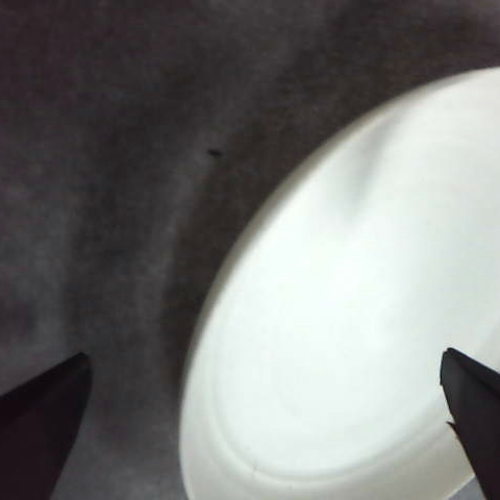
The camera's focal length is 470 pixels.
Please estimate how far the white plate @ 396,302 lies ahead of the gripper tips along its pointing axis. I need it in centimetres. 6.8
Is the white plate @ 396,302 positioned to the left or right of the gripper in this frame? right
